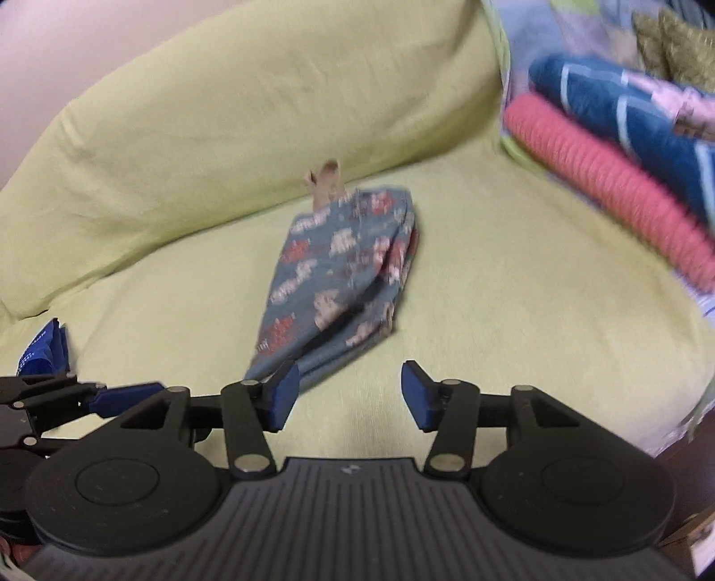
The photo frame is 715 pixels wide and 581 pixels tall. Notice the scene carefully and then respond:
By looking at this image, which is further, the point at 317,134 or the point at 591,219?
the point at 317,134

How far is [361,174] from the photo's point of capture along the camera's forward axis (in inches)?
25.26

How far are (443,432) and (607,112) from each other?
1.595ft

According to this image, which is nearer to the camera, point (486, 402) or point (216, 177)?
point (486, 402)

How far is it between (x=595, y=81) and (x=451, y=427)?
575mm

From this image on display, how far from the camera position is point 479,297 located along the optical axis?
31.3cm

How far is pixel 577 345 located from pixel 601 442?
23.2 cm

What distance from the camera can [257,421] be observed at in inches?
2.87

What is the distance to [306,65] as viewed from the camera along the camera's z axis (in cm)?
50.4

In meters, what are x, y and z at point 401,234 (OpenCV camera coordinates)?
(0.054, -0.061, 0.358)

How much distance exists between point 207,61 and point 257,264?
16.56 inches

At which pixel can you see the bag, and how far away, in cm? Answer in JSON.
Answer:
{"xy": [339, 276], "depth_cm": 31.4}

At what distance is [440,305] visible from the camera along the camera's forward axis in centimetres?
31.8

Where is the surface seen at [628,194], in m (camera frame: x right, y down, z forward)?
(0.343, -0.120, 0.293)

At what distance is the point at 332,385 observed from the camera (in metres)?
0.278

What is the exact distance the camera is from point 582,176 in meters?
0.375

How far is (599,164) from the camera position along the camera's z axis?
338mm

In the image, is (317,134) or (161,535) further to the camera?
(317,134)
